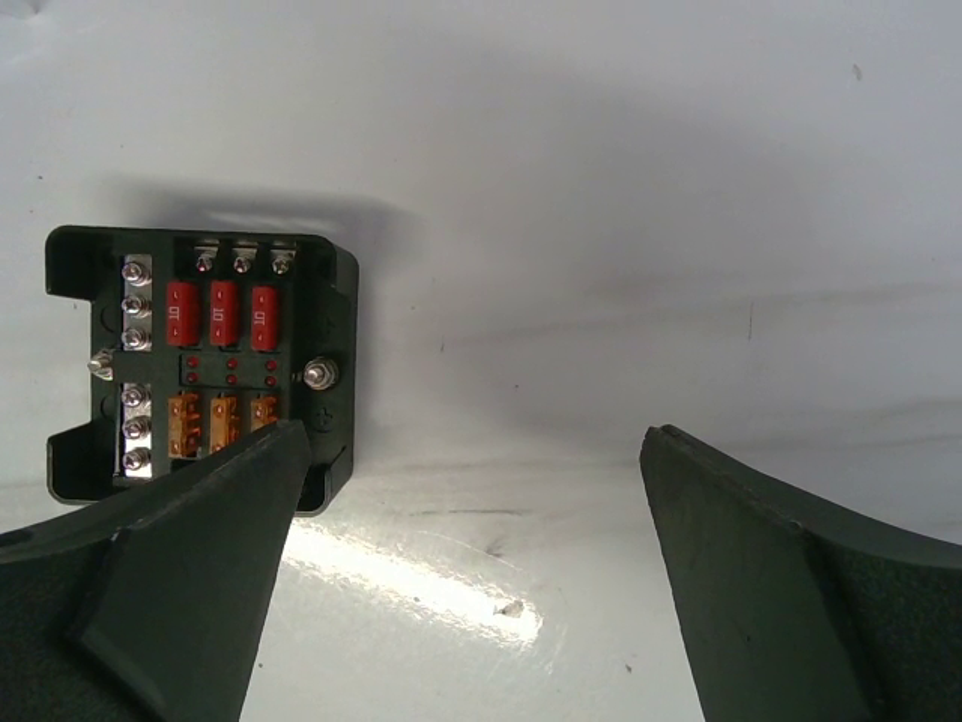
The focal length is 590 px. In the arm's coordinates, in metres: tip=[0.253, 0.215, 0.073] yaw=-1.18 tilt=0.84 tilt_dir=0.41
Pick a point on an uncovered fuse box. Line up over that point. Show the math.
Uncovered fuse box: pixel (221, 331)
Where the gripper would land: (474, 409)
Gap right in the image ~ -0.073 m
Gap up in the image ~ 0.027 m
Image right, in the arm's axes = (cos(yaw), sin(yaw)) = (cos(-1.18), sin(-1.18)) = (0.381, -0.925)
Image up, in the arm's axes = (-sin(yaw), cos(yaw)) = (0.925, 0.381)
Move = gap right * image right + gap up * image up = -0.073 * (0.381, -0.925) + 0.027 * (0.925, 0.381) = (-0.003, 0.078) m
New position = tip + move = (0.253, 0.215) + (-0.003, 0.078) = (0.250, 0.293) m
Length of the move = sqrt((-0.003)**2 + 0.078**2) = 0.078 m
Already lined up (within 0.02 m)? 0.078 >= 0.02, so no
